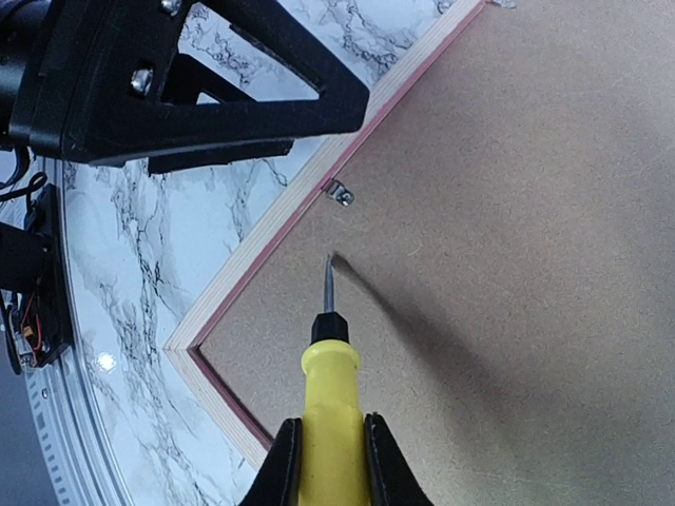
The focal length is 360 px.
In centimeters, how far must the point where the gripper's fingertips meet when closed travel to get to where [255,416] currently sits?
9.2

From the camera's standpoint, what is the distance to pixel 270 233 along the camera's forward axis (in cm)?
18.6

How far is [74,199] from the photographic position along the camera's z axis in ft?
1.00

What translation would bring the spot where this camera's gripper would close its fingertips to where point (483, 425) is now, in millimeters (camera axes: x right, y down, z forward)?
(65, 23, 40)

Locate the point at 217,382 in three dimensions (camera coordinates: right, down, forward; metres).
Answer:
(-0.060, 0.071, 0.181)

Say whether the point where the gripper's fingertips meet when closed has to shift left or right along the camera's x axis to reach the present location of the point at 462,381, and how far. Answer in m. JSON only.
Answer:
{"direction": "right", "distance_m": 0.056}

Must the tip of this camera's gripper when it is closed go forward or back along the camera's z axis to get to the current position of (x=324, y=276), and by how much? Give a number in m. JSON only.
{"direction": "forward", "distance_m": 0.069}

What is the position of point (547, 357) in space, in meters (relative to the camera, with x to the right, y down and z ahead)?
(0.094, 0.046, 0.132)

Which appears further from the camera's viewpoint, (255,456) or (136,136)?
(255,456)

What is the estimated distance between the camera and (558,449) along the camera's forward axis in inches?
4.66

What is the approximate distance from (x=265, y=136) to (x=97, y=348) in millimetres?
246

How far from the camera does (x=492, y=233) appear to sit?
0.507ft

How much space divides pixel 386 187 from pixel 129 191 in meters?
0.22

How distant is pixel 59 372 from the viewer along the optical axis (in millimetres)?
252

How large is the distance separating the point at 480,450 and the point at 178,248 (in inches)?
8.39

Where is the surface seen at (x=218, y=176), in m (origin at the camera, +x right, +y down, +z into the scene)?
(-0.075, -0.050, 0.236)

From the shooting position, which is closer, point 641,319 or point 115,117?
point 115,117

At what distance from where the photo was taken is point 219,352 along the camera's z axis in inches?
7.34

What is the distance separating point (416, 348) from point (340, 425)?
0.08 meters

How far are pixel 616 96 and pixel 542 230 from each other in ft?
0.32

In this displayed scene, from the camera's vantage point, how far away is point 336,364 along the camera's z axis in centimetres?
10.5

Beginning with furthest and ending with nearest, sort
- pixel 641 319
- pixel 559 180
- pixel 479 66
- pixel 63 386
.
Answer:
1. pixel 63 386
2. pixel 479 66
3. pixel 559 180
4. pixel 641 319

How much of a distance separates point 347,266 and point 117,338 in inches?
7.22

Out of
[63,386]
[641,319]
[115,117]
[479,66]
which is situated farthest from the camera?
[63,386]

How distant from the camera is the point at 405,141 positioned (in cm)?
18.2

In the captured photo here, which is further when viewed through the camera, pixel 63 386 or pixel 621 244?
pixel 63 386

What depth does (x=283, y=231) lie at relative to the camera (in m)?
0.19
